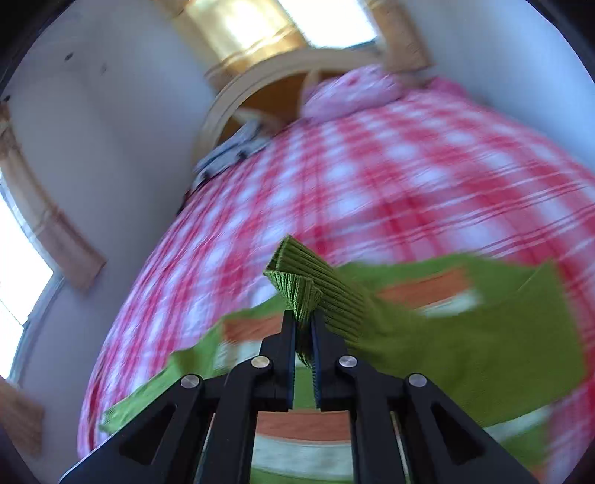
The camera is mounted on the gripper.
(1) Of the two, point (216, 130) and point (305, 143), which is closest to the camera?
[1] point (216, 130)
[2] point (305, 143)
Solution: 2
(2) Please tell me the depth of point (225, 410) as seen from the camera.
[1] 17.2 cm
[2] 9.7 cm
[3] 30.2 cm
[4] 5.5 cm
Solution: 4
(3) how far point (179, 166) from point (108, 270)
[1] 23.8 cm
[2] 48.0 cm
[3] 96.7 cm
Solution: 3
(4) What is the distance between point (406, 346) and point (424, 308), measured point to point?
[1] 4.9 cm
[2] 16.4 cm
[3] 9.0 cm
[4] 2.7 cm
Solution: 1
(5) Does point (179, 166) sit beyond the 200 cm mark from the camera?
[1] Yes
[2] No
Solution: 2
